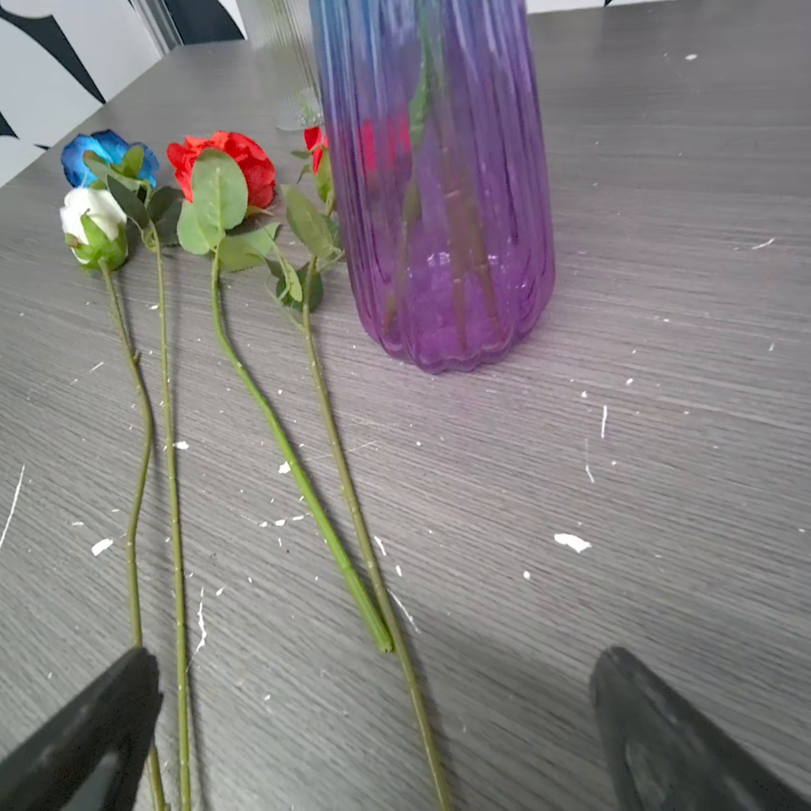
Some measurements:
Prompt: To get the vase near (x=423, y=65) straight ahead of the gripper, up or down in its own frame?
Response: You'd move up.

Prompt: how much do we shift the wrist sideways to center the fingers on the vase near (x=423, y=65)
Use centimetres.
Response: 1.8 centimetres right, more or less.

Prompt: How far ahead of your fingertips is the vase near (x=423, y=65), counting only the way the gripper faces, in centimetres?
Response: 13.2 centimetres along the approach axis.

